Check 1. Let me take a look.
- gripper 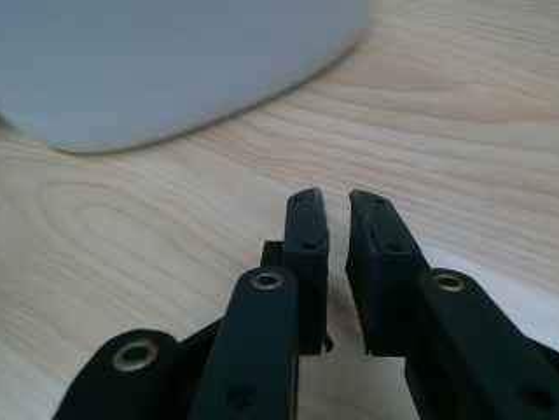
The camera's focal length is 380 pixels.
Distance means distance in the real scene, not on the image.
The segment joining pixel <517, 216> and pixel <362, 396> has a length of 0.08 metres.
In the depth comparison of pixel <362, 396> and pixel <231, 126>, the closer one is pixel <362, 396>.
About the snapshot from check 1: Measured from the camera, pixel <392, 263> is 0.07 metres away.
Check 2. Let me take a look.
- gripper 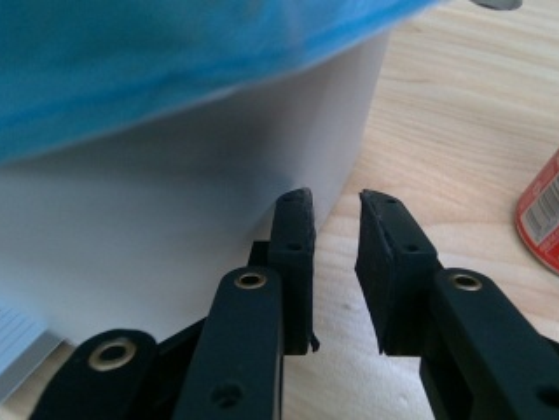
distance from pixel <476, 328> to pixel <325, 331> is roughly 0.09 metres
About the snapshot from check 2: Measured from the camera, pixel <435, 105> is 0.22 metres away.
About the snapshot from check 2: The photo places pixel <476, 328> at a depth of 0.06 metres.
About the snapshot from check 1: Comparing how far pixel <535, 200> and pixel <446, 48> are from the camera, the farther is pixel <446, 48>.
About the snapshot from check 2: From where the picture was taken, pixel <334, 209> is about 0.18 metres away.
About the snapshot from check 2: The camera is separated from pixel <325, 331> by 0.14 metres.
